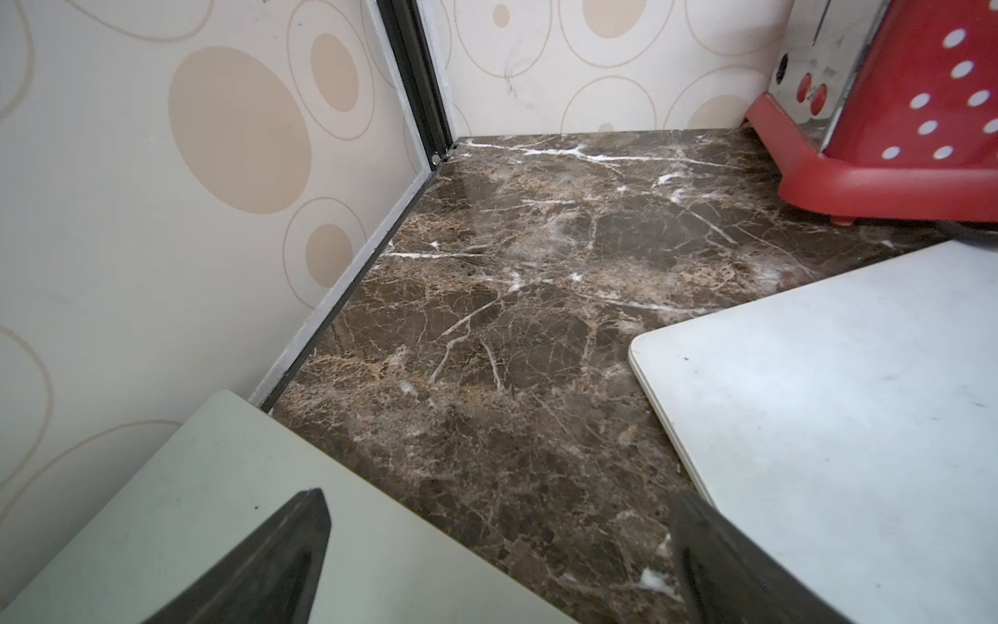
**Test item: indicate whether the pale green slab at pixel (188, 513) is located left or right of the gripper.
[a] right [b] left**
b

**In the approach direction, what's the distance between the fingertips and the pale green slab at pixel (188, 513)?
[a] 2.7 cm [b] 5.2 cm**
b

